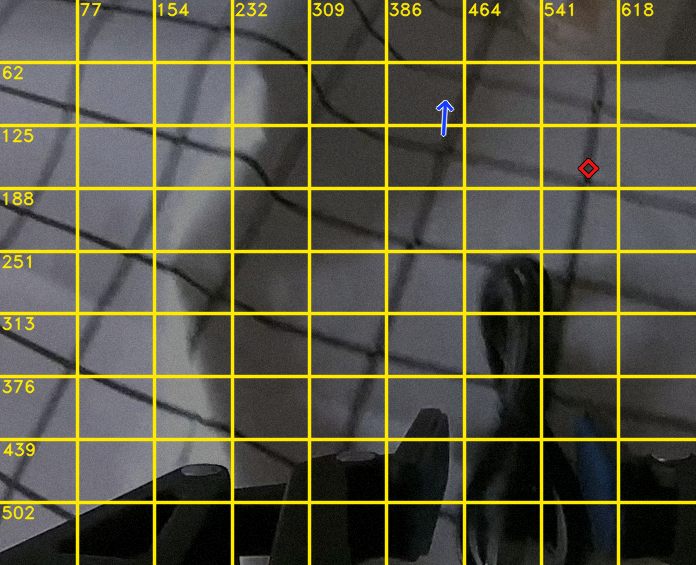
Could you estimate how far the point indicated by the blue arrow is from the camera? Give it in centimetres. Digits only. 24.6
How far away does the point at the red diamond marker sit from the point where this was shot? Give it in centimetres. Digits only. 22.6
